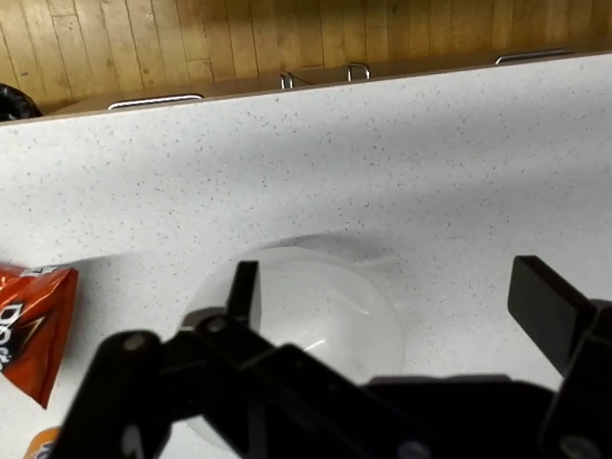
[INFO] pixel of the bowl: [332, 305]
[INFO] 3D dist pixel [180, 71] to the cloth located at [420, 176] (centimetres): Can't see any cloth
